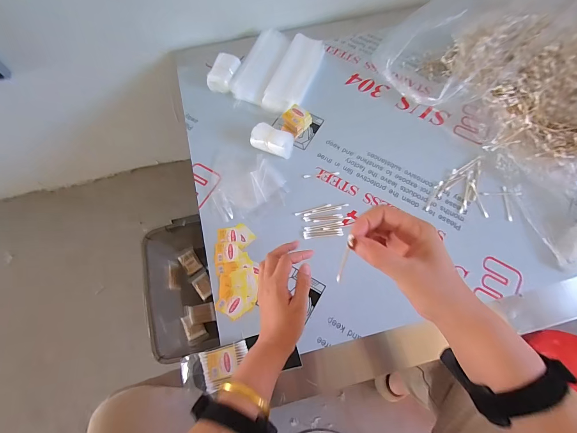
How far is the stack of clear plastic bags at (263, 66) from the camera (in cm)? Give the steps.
Opposite edges: (275, 30), (242, 100)
Physical size ≈ 18.0 cm
Size in pixels = √((275 − 242)² + (100 − 30)²) = 77 px
Focal length ≈ 290 px
Depth = focal length × physical size ÷ size in pixels = 290 × 18.0 ÷ 77 = 67.8 cm
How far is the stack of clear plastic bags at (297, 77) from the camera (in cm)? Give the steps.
Opposite edges: (313, 39), (274, 112)
Physical size ≈ 18.7 cm
Size in pixels = √((313 − 274)² + (112 − 39)²) = 83 px
Depth = focal length × physical size ÷ size in pixels = 290 × 18.7 ÷ 83 = 65.3 cm
